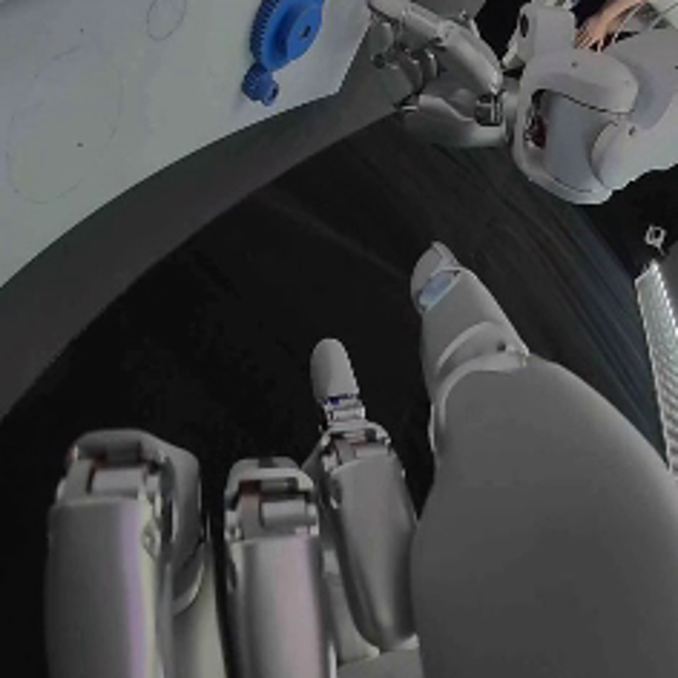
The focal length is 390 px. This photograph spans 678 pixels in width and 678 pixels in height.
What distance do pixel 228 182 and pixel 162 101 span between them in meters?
0.149

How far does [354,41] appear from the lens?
1.168ft

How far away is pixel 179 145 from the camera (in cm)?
24.5

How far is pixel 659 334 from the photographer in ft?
6.710

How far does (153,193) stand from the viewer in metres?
0.261

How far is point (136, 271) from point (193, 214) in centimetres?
6.5

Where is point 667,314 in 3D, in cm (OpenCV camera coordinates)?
(224.6, -23.5, 205.2)

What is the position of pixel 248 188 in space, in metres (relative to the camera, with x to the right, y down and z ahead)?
(-0.096, -0.125, 0.398)

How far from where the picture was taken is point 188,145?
0.832 ft

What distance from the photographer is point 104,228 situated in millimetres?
228

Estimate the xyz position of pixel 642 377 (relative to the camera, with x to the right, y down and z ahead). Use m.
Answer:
(1.820, 0.129, 1.862)

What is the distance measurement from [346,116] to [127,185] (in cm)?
34.9

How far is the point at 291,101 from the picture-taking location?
342 mm

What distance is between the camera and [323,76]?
1.173 feet

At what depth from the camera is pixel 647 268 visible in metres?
2.484
